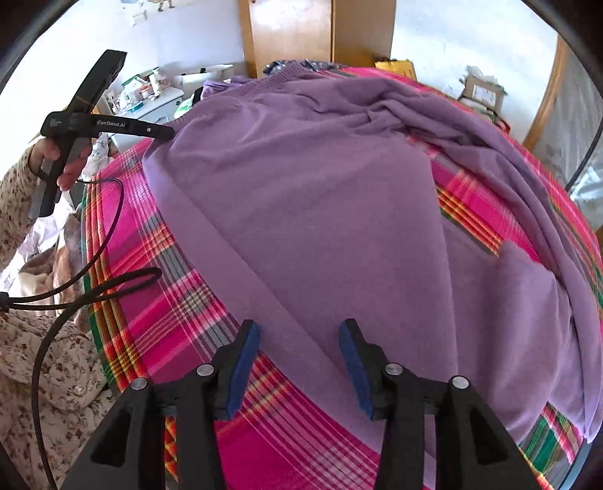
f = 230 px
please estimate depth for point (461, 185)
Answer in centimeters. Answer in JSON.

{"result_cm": 18.9}

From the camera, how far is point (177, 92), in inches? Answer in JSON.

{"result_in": 30.3}

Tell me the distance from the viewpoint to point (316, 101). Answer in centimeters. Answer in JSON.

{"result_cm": 23.6}

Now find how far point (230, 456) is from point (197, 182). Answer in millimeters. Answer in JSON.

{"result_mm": 214}

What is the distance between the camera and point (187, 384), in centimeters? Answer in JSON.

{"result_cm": 6.6}

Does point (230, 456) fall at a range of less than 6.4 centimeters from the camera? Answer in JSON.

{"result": false}

